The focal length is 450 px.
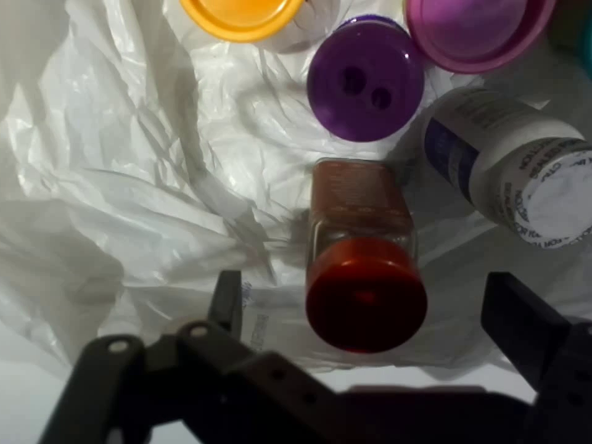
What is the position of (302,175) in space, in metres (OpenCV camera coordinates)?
(0.003, -0.025, 0.245)

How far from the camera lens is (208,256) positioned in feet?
0.707

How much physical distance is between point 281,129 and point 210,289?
0.289ft

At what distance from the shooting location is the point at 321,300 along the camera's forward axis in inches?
6.44

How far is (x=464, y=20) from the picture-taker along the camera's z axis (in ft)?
0.555

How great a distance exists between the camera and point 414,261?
0.565 ft

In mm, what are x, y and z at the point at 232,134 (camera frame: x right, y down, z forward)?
(-33, -46, 237)

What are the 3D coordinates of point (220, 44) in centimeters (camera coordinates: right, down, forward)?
(-3.6, -8.4, 21.3)

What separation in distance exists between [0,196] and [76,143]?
39 millimetres

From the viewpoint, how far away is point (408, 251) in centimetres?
17.5

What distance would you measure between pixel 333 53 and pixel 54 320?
14.7 cm

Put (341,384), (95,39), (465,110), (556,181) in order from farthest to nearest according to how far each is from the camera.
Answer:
(341,384), (465,110), (95,39), (556,181)

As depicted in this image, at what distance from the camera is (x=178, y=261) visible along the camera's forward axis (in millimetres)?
213

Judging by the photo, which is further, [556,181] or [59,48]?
[59,48]

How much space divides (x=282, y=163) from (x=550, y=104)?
5.26 inches

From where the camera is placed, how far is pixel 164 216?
0.693ft

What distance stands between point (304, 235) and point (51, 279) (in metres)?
0.132

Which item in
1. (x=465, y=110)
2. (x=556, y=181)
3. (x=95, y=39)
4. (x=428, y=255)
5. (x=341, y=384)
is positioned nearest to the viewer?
(x=556, y=181)

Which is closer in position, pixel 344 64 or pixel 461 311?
pixel 344 64

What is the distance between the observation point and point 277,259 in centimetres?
25.4

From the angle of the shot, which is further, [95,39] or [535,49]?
[535,49]

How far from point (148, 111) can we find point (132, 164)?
2.6cm

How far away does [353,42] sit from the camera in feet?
0.556
